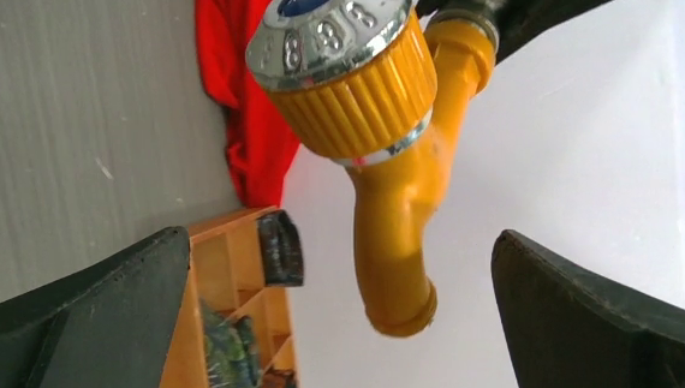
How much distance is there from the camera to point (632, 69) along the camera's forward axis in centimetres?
66.6

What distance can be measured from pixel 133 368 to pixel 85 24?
0.37 m

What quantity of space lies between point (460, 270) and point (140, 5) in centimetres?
52.1

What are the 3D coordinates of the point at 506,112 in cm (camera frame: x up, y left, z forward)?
(11.0, -22.1, 69.4)

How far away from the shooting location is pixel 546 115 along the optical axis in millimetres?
688

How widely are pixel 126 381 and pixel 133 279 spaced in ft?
0.07

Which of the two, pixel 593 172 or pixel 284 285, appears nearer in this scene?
pixel 284 285

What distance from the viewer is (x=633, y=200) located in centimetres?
68.7

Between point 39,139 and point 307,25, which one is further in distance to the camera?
point 39,139

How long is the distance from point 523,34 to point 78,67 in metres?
0.34

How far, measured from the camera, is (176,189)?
20.59 inches

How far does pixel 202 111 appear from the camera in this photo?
23.70 inches

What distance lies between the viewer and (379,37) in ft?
0.32

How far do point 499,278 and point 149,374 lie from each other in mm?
92

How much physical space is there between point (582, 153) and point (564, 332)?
2.154ft

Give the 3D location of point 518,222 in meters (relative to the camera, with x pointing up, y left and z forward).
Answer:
(-0.039, -0.242, 0.712)

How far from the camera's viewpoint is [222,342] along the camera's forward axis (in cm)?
45.7

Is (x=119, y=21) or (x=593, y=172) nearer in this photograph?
(x=119, y=21)

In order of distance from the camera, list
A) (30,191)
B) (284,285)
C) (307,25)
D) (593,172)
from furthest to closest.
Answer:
1. (593,172)
2. (284,285)
3. (30,191)
4. (307,25)

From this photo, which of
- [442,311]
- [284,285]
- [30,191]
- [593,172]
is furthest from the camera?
[442,311]

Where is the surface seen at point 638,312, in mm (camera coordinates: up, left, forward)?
(-19, -48, 84)

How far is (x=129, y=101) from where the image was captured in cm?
45.6

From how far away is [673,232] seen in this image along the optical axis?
68.5cm
